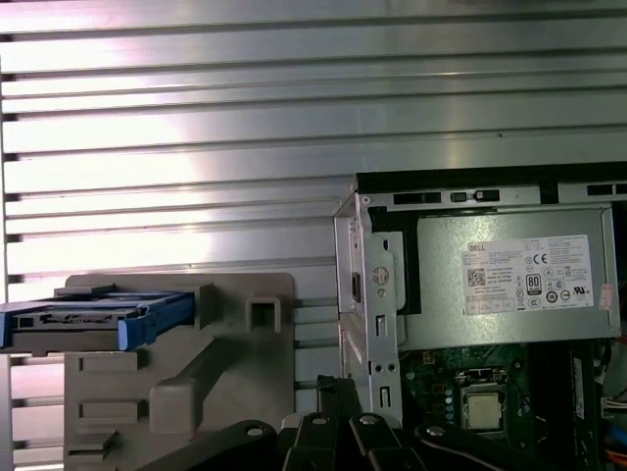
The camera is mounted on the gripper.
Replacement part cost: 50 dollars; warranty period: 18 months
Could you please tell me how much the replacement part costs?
The replacement part costs 50 dollars.
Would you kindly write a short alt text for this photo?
A robot gripper above an open desktop computer and a grey fixture holding a blue caddy, on a metal work surface.
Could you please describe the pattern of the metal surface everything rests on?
It is shiny silver metal with long, parallel grooves running across it.
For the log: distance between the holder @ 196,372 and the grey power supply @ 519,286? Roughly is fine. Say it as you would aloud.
twenty-one centimetres
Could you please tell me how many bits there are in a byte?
Eight bits
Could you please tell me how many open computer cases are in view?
There is one open computer case in view.
